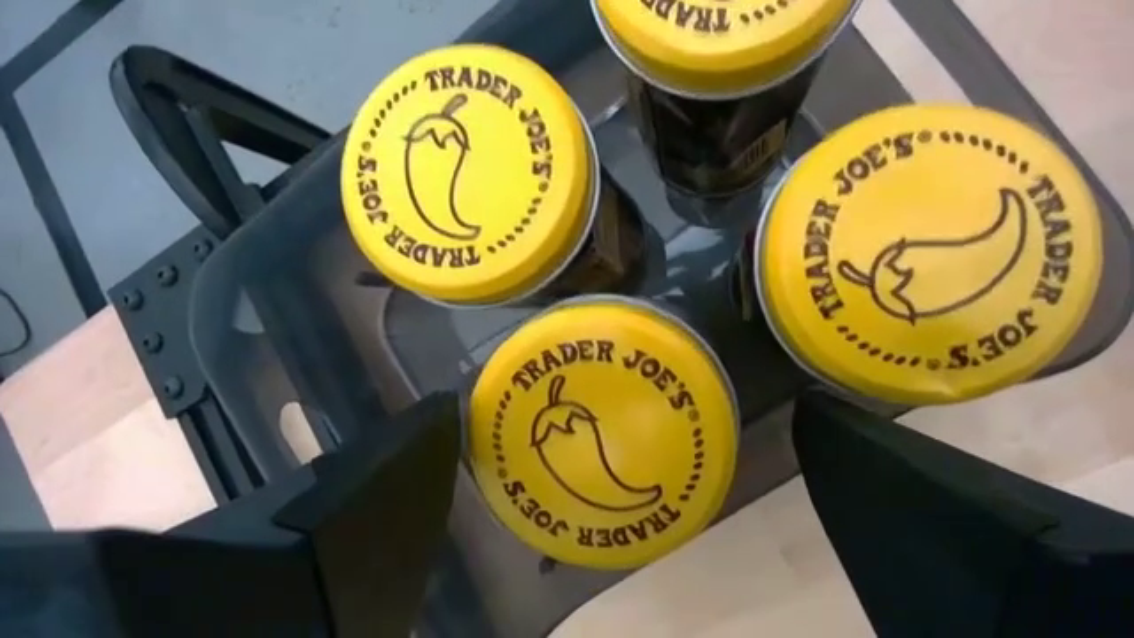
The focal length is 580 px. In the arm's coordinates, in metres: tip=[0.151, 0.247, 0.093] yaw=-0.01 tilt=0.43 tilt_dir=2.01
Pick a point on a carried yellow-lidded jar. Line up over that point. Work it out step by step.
Carried yellow-lidded jar: pixel (605, 417)
Spot straight below the gripper: (624, 425)
Error right in the picture ≈ -0.002 m
Error up in the picture ≈ 0.003 m
Picture right, in the arm's axes = (cos(yaw), sin(yaw)) = (cos(-0.01), sin(-0.01)) = (1.000, -0.010)
Picture up, in the arm's axes = (-sin(yaw), cos(yaw)) = (0.010, 1.000)
Move = error right × picture right + error up × picture up = -0.002 × (1.000, -0.010) + 0.003 × (0.010, 1.000) = (-0.002, 0.003) m
Goal = tip + move = (0.151, 0.247) + (-0.002, 0.003) = (0.149, 0.250) m
Distance to move = √((-0.002)² + 0.003²) = 0.004 m
Lined up before the move (within 0.02 m)? 0.004 < 0.02, so yes
